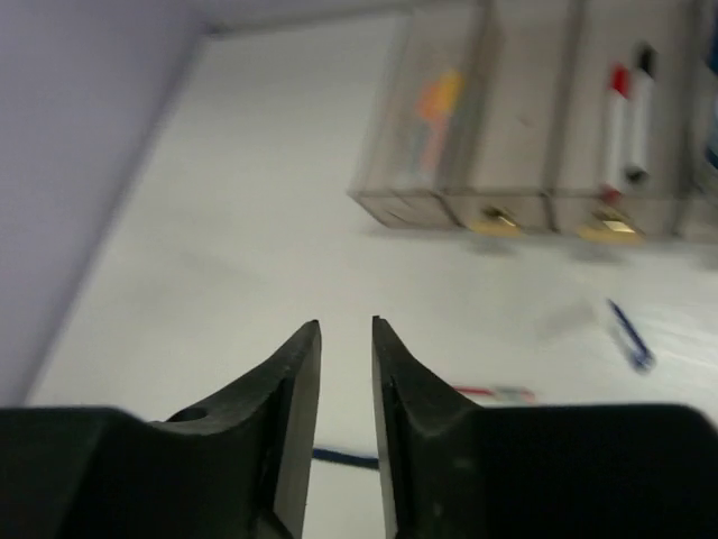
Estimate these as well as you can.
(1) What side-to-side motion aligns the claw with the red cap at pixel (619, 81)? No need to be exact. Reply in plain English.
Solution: My estimate is 22 centimeters right.
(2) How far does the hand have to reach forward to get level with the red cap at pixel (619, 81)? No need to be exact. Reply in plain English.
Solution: Close to 27 centimeters.
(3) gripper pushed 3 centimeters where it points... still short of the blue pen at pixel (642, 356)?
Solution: Yes
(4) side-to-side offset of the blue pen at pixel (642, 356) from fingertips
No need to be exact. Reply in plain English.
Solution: Estimate: 20 centimeters right.
